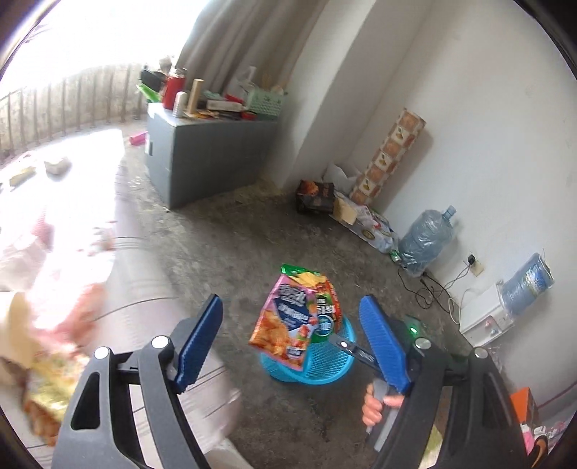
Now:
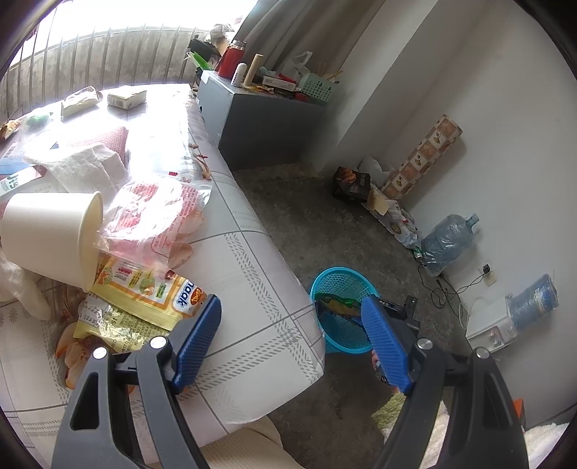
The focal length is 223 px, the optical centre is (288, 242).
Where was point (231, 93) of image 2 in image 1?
[172, 126]
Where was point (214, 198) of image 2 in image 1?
[116, 270]
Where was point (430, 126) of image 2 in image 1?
[391, 123]
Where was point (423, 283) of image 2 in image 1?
[405, 286]
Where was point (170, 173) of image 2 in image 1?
[78, 250]
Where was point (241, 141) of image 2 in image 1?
[192, 172]
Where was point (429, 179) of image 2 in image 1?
[398, 177]
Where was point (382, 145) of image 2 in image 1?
[345, 150]
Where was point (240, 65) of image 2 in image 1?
[180, 94]
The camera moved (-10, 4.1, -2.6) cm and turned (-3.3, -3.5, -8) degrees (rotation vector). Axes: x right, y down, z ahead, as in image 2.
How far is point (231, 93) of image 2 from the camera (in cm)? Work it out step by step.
Same point in image 1: (172, 126)
Lens distortion: too large to triangulate
Depth ≈ 65.1 cm
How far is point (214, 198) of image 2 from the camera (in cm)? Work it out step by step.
Same point in image 1: (116, 270)
Lens distortion: too large to triangulate
Depth ≈ 22.6 cm
